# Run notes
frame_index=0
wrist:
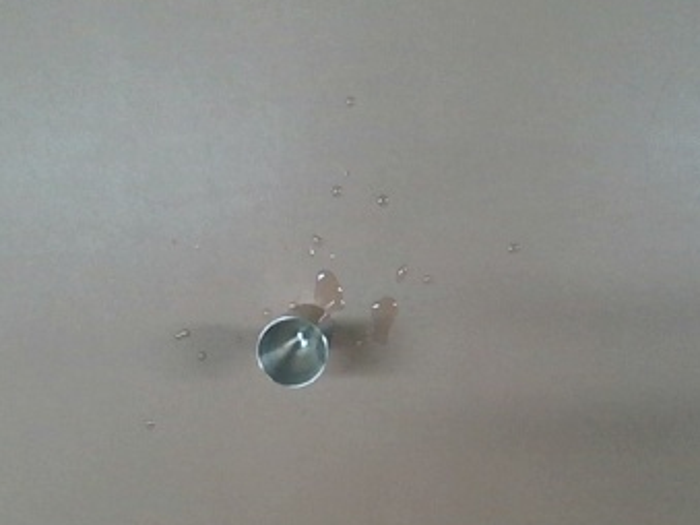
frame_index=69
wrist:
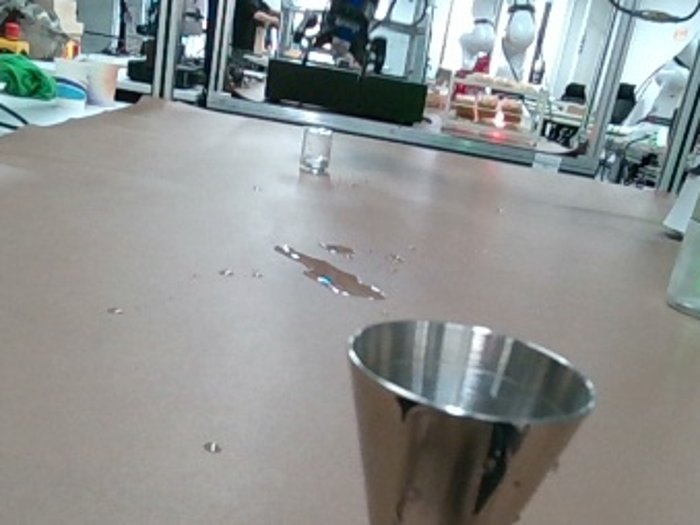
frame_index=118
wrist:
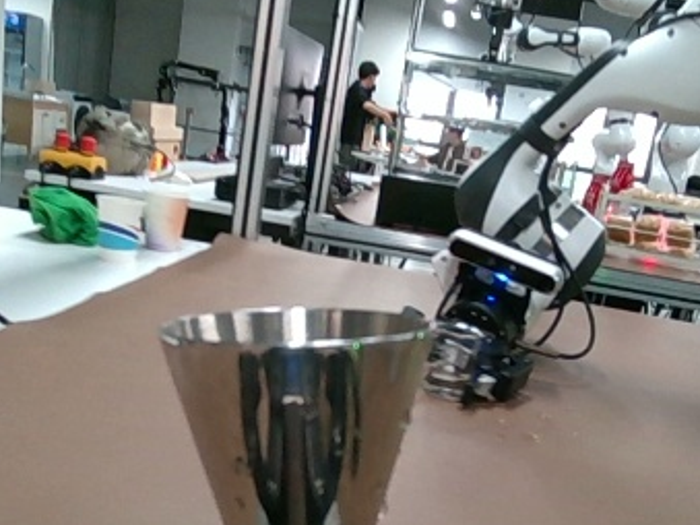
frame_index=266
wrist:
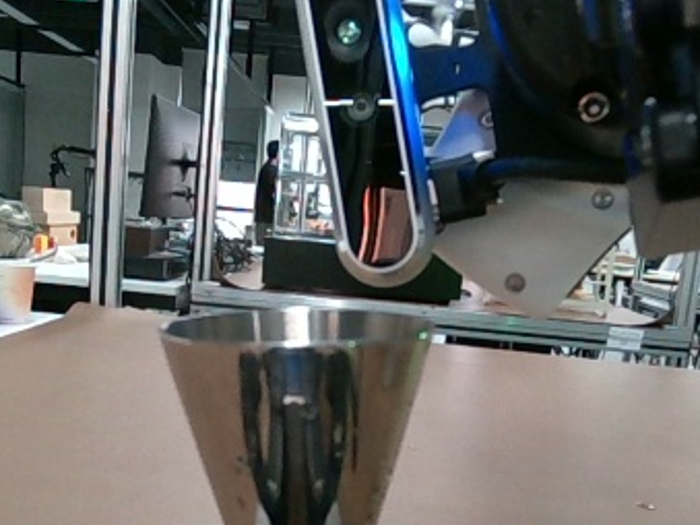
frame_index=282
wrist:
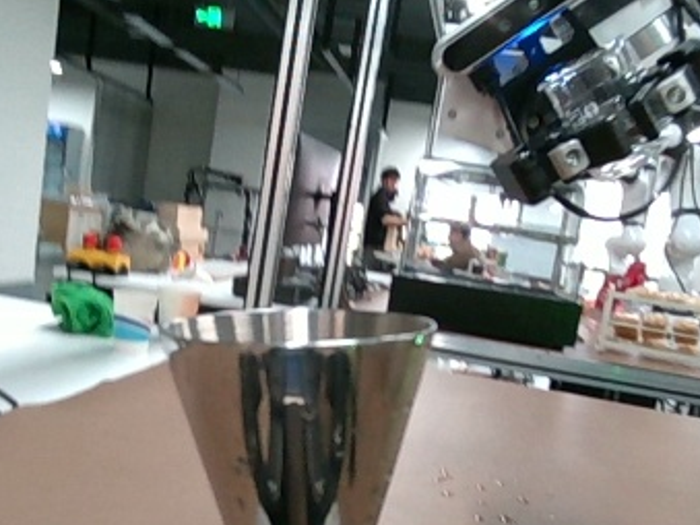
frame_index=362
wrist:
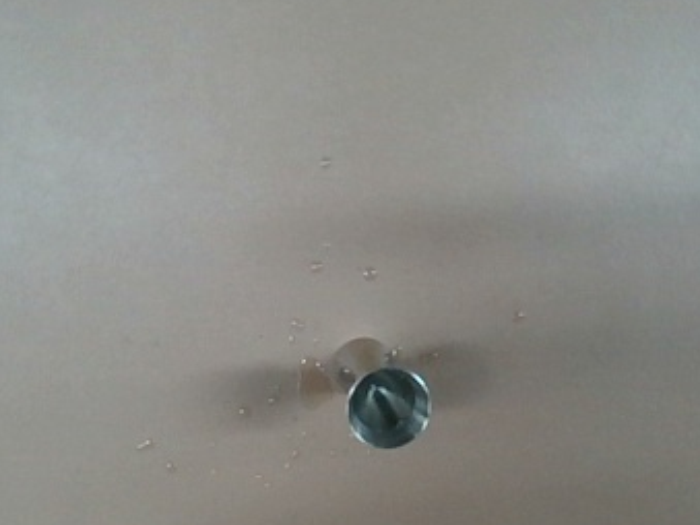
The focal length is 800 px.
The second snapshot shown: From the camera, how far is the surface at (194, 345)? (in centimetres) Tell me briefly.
Depth: 46.1 centimeters.
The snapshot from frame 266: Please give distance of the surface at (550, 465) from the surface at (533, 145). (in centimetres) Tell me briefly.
Estimated: 50.1 centimeters.
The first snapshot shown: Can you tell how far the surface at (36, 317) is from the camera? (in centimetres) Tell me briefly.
66.0 centimeters from the camera.
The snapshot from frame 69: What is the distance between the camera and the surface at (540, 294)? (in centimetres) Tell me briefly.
The surface at (540, 294) sits about 72.0 centimeters away.
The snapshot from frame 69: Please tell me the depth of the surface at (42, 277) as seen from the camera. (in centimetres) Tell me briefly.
I'd say 53.0 centimeters.
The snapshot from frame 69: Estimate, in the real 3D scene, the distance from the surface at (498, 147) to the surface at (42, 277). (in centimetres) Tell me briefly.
The distance is about 207.4 centimeters.
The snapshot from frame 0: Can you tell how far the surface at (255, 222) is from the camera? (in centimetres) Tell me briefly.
Roughly 65.2 centimeters.
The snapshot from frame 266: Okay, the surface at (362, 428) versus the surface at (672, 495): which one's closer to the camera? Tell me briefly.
The surface at (362, 428) is nearer the lens.
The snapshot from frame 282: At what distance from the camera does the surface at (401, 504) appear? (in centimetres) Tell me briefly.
I'd say 65.1 centimeters.
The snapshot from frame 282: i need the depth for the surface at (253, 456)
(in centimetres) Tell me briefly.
Roughly 12.0 centimeters from the viewpoint.
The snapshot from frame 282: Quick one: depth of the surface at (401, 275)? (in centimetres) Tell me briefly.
It's about 200.3 centimeters away.
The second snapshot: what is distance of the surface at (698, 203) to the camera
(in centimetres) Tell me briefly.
Around 75.8 centimeters.
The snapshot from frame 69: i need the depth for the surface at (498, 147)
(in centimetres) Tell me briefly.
I'd estimate 246.8 centimeters.
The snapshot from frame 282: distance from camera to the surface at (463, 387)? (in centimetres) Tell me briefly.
The camera is 123.5 centimeters from the surface at (463, 387).
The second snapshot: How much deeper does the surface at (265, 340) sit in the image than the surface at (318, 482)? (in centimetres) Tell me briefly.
Around 15.6 centimeters, I think.
